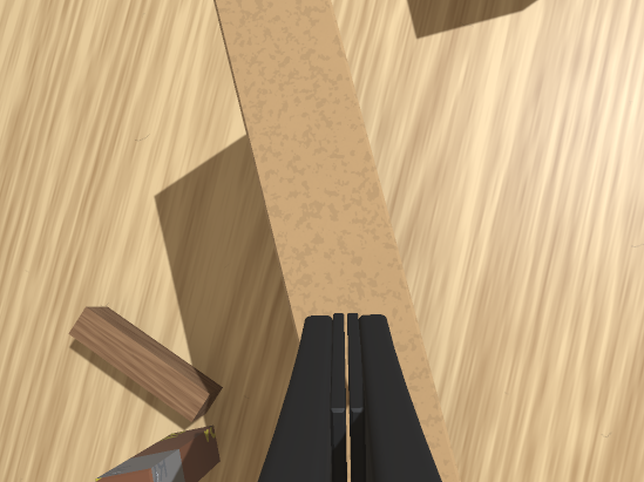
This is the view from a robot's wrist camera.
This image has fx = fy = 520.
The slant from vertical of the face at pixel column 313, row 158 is 90 deg.
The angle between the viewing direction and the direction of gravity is 10 deg.
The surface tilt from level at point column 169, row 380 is 0 deg.
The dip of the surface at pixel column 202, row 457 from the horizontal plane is 90 deg.
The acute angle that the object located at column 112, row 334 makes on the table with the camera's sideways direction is 33 deg.
